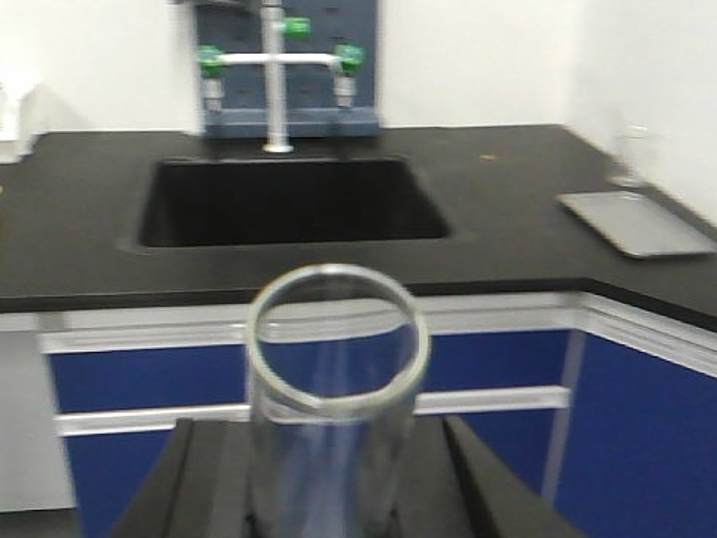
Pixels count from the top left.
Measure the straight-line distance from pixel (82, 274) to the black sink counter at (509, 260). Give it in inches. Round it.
24
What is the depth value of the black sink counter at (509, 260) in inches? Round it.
43
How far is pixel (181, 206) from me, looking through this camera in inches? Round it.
57
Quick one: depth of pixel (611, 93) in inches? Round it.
60
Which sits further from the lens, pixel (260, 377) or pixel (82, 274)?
pixel (82, 274)
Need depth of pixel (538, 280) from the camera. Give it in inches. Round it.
41
